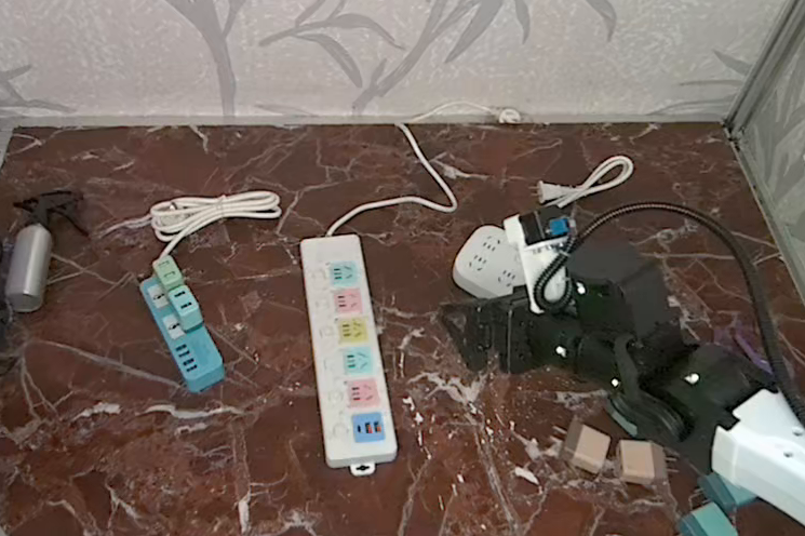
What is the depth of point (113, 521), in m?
0.864
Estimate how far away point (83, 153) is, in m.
1.218
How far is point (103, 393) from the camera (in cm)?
96.0
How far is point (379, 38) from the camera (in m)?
1.177
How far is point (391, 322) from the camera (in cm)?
102.3
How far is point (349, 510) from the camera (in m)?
0.872
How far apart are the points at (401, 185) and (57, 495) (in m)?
0.610
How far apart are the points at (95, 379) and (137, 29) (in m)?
0.502
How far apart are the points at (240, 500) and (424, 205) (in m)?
0.455
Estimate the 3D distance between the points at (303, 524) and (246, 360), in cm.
21.2
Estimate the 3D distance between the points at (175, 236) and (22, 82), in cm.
38.0
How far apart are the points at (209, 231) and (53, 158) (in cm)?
29.3
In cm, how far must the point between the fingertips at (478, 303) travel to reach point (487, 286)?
21.1
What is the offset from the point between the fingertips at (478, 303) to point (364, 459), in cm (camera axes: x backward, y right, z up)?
-7.5, -11.3, -18.6
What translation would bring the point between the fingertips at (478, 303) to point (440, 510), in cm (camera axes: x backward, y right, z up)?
-5.2, -3.2, -23.4
